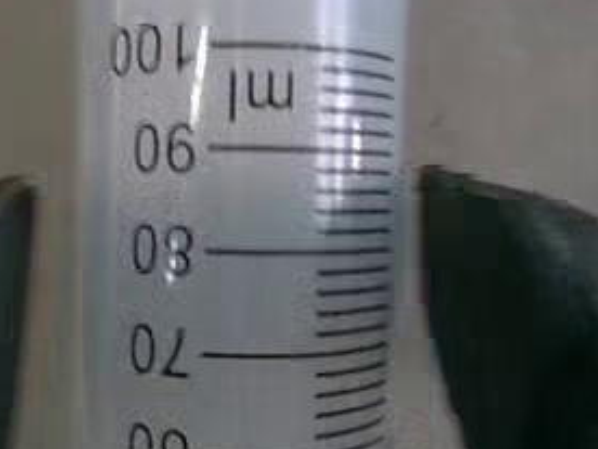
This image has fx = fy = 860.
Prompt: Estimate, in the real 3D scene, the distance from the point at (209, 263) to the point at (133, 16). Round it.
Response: 1 inch.

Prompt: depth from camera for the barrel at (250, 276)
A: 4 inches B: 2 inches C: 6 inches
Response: A

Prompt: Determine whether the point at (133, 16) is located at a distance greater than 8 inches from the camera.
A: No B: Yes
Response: A

